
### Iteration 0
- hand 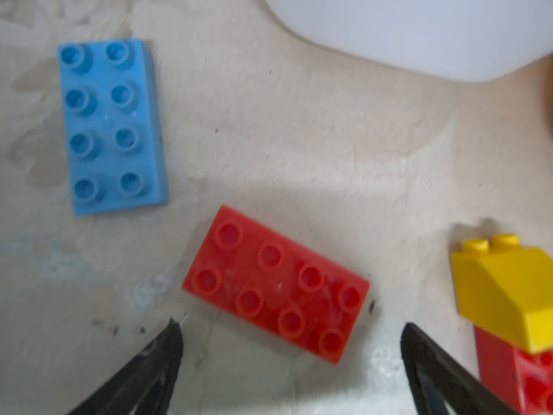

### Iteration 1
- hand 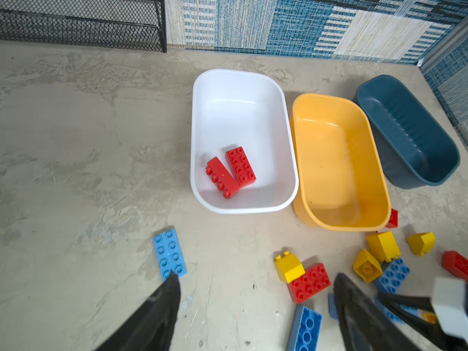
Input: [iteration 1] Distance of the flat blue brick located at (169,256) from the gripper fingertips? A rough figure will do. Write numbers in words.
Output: twenty-three centimetres

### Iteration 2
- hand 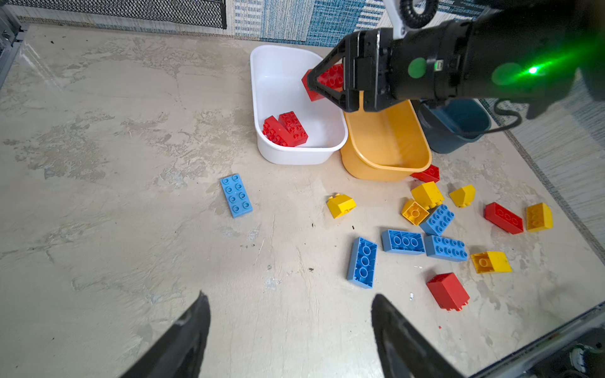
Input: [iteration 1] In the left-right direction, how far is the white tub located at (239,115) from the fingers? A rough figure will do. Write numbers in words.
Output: three centimetres left
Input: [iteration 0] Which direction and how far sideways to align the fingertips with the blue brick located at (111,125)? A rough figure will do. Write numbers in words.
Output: seven centimetres left
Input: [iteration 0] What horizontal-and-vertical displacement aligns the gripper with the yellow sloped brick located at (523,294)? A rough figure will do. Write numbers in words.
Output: nine centimetres right; two centimetres up
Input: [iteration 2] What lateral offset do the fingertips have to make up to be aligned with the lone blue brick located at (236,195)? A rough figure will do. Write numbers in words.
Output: eight centimetres left
